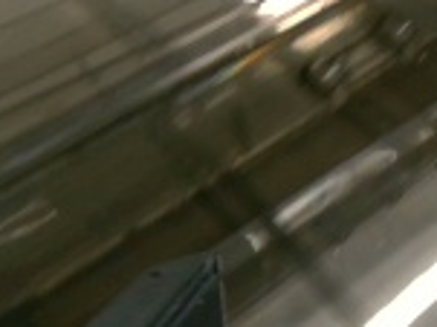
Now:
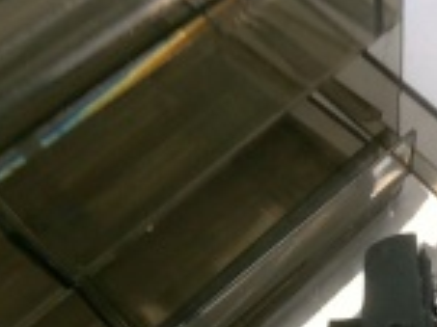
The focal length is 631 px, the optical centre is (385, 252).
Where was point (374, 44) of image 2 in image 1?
out of view
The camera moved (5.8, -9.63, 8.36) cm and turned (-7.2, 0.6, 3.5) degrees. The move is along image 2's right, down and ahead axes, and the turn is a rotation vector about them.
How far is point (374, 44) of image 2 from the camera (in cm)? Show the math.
Match in image 1: out of view, so can't triangulate
Estimated depth ≈ 12.3 cm
